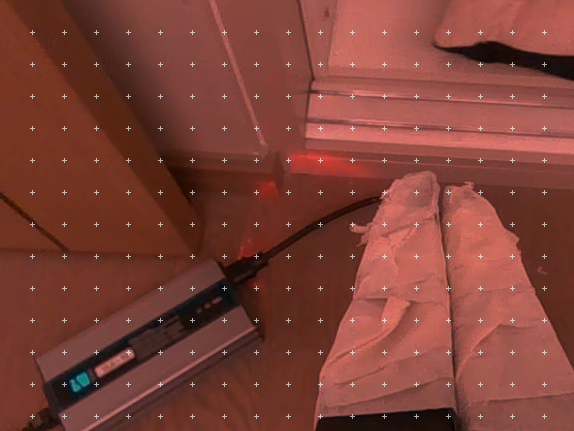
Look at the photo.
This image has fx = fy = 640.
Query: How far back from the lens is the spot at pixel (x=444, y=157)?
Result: About 74.1 centimetres.
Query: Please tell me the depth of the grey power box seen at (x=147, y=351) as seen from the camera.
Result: Somewhere near 68.2 centimetres.
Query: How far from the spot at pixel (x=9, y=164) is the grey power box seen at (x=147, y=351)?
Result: It's about 22.6 centimetres.
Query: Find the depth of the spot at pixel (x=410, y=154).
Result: The spot at pixel (x=410, y=154) sits about 74.8 centimetres away.
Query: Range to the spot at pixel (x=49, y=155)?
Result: I'd say 57.2 centimetres.
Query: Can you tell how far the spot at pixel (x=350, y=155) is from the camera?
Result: Roughly 76.7 centimetres.
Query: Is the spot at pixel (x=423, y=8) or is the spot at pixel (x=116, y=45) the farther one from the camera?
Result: That's the spot at pixel (x=423, y=8).
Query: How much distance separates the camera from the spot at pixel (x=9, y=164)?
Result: It's roughly 59.6 centimetres from the lens.
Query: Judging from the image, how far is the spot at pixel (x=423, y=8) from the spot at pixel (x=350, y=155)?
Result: approx 22.0 centimetres
